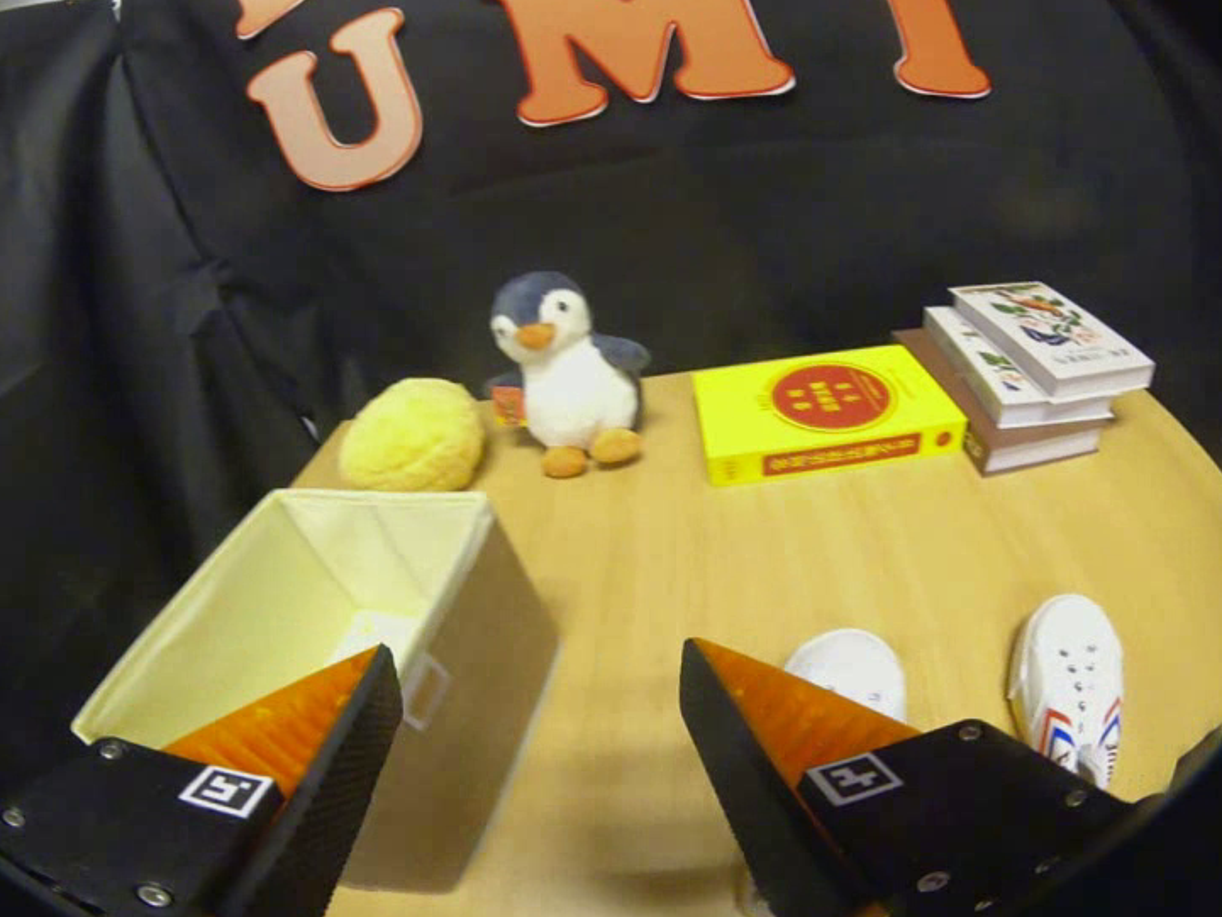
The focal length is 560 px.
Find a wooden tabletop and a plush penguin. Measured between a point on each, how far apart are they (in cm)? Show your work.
Wooden tabletop: pixel (649, 560), depth ≈ 43.6 cm
Plush penguin: pixel (568, 375), depth ≈ 54.9 cm
Difference across the image ≈ 19.3 cm
Depth difference = 54.9 - 43.6 = 11.3 cm
Total distance = √(difference across the image² + depth difference²) = √(19.3² + 11.3²) = 22.4 cm
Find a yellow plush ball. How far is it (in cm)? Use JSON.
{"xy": [411, 436], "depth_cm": 55.7}
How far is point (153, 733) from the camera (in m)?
0.241
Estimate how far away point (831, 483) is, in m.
0.453
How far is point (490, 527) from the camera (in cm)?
30.4
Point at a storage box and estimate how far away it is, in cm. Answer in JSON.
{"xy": [327, 643], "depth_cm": 40.6}
